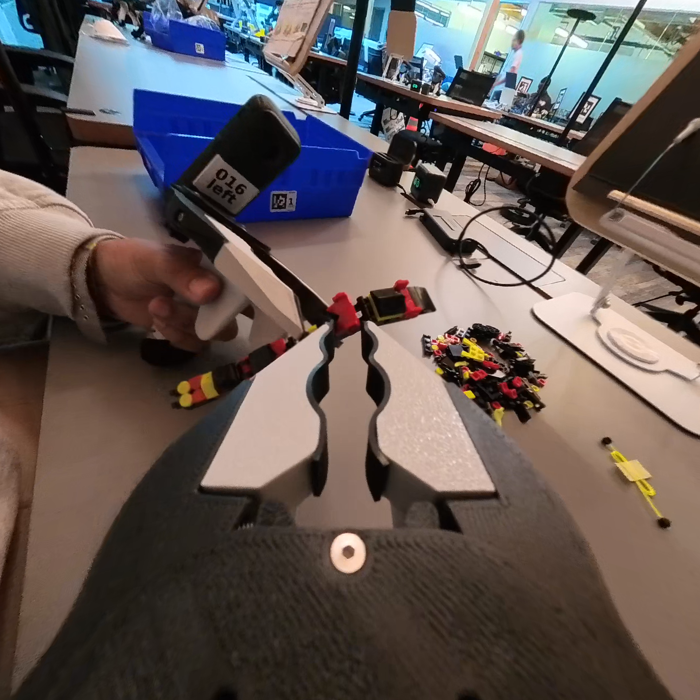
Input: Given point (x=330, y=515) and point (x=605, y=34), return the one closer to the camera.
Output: point (x=330, y=515)
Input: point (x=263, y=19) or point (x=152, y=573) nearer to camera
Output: point (x=152, y=573)
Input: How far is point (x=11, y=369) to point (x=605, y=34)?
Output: about 7.078 m
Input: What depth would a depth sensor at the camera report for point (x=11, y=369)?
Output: about 0.212 m
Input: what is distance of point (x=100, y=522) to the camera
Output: about 0.158 m
